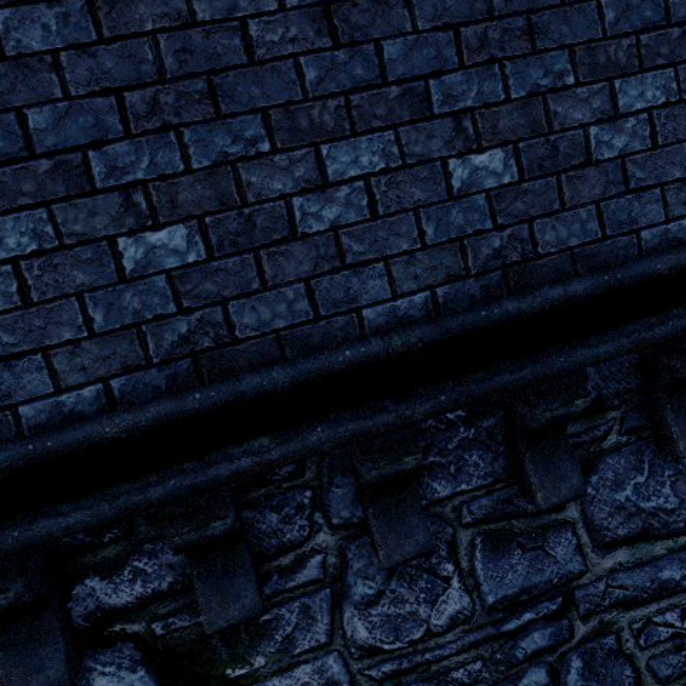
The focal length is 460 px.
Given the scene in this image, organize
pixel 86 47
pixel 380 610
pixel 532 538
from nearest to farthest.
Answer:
pixel 86 47
pixel 380 610
pixel 532 538

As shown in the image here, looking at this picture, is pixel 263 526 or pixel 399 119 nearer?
pixel 399 119

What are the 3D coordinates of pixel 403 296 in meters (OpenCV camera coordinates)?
(0.27, -0.22, 2.14)

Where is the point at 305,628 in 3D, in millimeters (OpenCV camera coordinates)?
(-238, 1672, 2801)

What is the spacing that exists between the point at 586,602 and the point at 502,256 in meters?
2.51

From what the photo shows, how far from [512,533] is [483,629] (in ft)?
2.11

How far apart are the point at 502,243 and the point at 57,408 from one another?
2119 mm

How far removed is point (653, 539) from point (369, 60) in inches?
138

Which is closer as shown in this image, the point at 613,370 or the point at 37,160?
the point at 37,160

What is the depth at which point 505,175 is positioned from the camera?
7.16 ft

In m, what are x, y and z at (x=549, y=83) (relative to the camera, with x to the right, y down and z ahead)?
(0.97, -1.24, 2.18)

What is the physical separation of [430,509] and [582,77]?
2.46 metres

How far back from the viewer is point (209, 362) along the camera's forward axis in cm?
196

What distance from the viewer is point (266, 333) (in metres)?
2.01

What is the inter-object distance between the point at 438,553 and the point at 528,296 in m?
1.70

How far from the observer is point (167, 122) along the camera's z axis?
179 centimetres

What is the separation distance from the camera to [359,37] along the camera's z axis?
6.33 ft

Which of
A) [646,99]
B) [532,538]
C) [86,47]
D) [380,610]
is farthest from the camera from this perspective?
[532,538]

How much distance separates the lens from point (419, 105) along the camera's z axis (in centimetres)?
204

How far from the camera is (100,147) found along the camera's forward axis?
5.71 feet

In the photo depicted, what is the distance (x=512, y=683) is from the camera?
3.21m

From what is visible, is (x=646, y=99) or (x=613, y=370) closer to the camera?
(x=646, y=99)

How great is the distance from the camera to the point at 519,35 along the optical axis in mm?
2106
